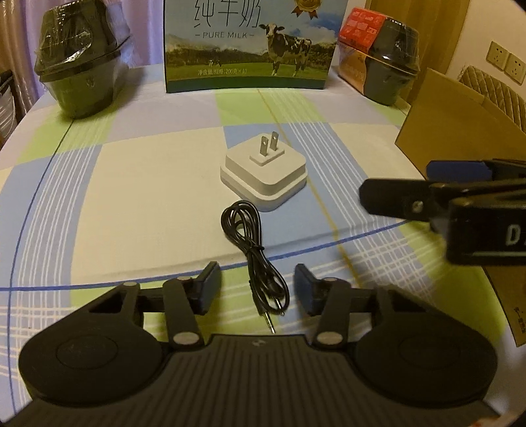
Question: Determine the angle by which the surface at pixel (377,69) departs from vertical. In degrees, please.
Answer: About 13°.

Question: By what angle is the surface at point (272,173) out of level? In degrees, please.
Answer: About 5°.

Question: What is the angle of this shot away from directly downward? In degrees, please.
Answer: About 39°.

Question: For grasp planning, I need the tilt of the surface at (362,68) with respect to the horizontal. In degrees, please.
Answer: About 74°.

